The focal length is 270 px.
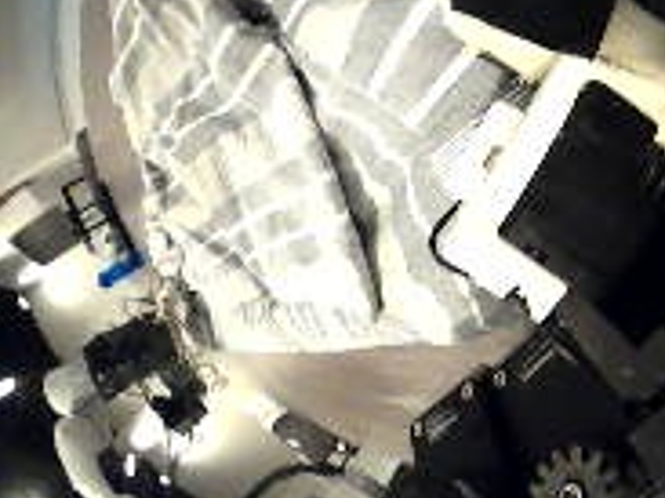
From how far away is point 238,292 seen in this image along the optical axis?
206 millimetres

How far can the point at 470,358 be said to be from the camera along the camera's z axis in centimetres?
13.7

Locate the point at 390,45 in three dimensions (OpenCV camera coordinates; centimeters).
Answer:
(1.1, -4.3, 4.7)

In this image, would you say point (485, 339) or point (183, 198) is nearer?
point (485, 339)

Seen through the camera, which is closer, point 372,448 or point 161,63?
point 161,63

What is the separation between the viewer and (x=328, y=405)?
383 millimetres

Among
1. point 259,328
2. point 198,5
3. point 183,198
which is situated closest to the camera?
point 198,5

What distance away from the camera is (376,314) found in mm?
114

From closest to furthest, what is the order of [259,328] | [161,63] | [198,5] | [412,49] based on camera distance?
1. [412,49]
2. [198,5]
3. [161,63]
4. [259,328]

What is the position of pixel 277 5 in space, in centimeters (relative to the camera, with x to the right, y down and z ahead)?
(-2.2, -7.7, 6.9)

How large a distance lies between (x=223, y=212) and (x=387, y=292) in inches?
3.06

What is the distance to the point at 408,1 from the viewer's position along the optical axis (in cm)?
3.8

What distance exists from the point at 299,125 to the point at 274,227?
45mm

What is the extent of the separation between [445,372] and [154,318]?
0.416 meters

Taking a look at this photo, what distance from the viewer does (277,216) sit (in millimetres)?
111

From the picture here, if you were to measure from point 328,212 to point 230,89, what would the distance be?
0.191ft

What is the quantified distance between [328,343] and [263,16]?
176 mm

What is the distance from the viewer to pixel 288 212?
107 mm

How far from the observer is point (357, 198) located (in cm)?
9.5

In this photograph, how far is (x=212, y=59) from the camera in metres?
0.080

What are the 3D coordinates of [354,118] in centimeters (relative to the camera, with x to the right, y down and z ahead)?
(0.5, -3.7, 7.1)

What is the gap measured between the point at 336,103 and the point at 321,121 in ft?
0.038

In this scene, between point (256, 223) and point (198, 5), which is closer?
point (198, 5)
